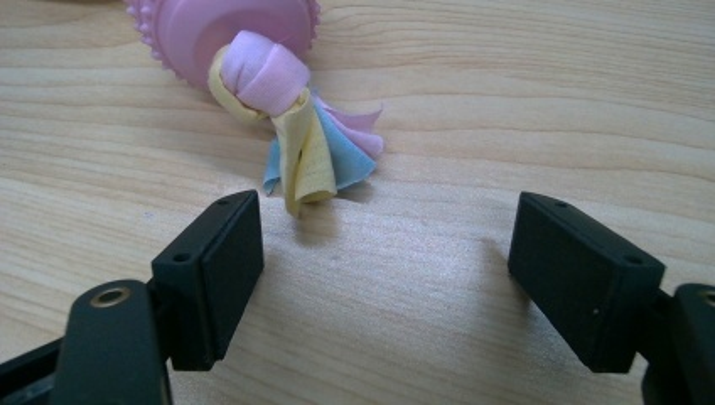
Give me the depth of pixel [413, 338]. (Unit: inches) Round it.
Around 4 in.

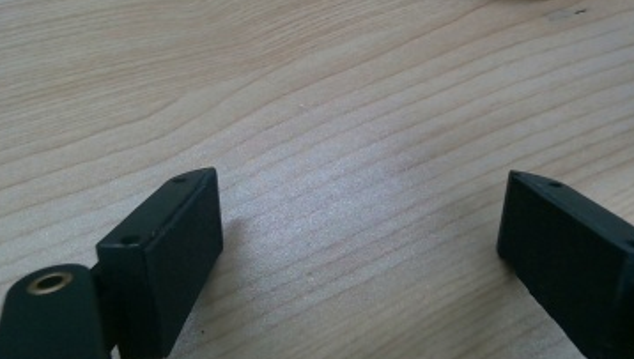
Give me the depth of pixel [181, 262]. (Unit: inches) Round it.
Around 3 in.

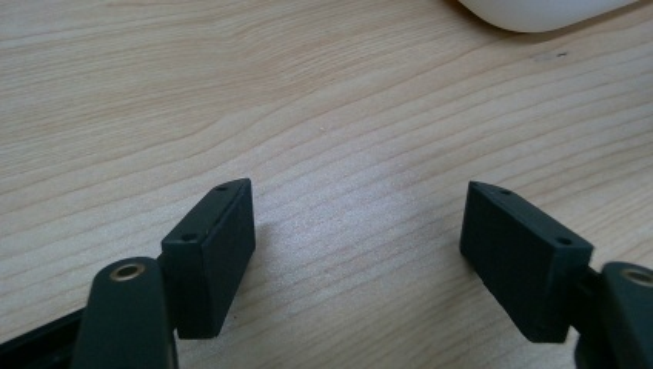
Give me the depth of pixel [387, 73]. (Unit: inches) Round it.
Around 6 in.

